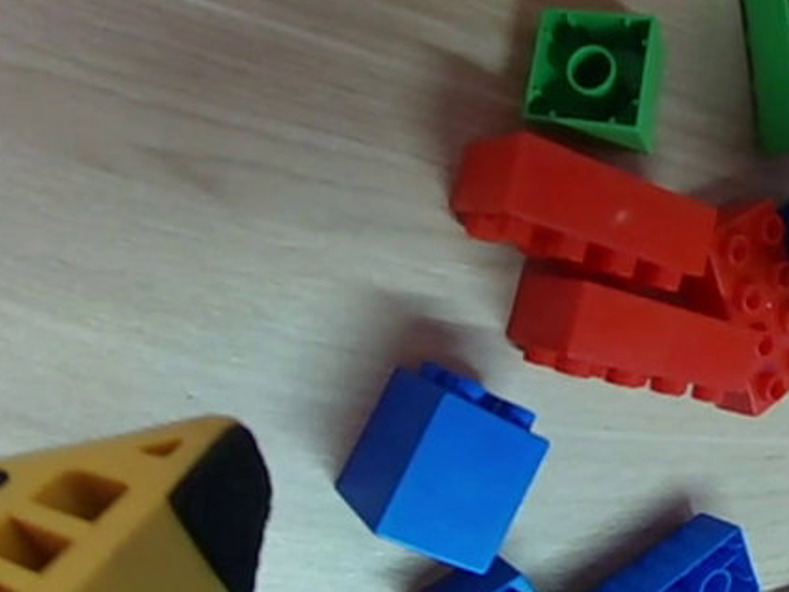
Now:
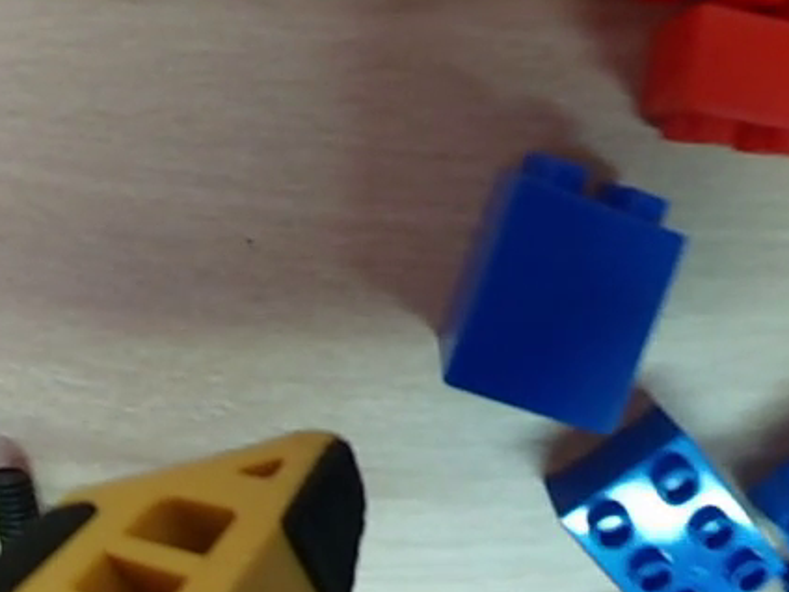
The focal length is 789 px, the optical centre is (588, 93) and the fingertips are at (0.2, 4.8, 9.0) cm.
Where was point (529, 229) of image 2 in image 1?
[445, 429]
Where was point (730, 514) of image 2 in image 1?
out of view
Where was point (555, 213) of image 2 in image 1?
[462, 417]
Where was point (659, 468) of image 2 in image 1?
out of view
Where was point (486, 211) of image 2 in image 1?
[387, 399]
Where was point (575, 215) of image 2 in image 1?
[476, 419]
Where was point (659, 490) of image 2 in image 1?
out of view
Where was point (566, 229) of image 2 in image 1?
[471, 431]
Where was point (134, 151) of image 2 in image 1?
[94, 303]
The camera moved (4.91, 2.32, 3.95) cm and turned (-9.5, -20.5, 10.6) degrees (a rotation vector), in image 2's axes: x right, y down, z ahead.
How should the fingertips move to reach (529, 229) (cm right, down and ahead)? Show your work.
Match in image 1: (445, 429)
Lens distortion: small
With the camera's turn undone = (445, 429) rotated by (9.5, 20.5, -10.6) degrees = (780, 280)
Parallax in x = 780 - 529 = 251 px
Pixels from centre = 780 - 588 = 192 px
Depth = (focal length · move right - pixels from centre · move ahead) / parallax = (789 · 4.91 - 192 · 3.95) / 251 = (3873.99 - 758.4) / 251 = 3115.59 / 251 = 12.4 cm
Right of the camera = (x - centre x) · depth / focal length = (529 - 588) · 12.4 / 789 = -0.9 cm
Down from the camera = (y - centre y) · depth / focal length = (229 - 93) · 12.4 / 789 = 2.1 cm
Offset = (right, down, depth) - fingertips = (-0.9, 2.1, 12.4) - (0.2, 4.8, 9.0) = (-1.1, -2.7, 3.4) cm
Would the fingertips close on that exact spot? no
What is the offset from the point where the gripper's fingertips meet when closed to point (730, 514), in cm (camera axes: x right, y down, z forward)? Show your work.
Match in image 1: out of view, so can't triangulate
Depth by eye ≈ 14.5 cm
Right of the camera ≈ 3.0 cm
Down from the camera ≈ 8.8 cm
Offset = (right, down, depth) - fingertips = (3.0, 8.8, 14.5) - (0.2, 4.8, 9.0) = (2.8, 4.0, 5.5) cm
Would the fingertips close on that exact spot? no
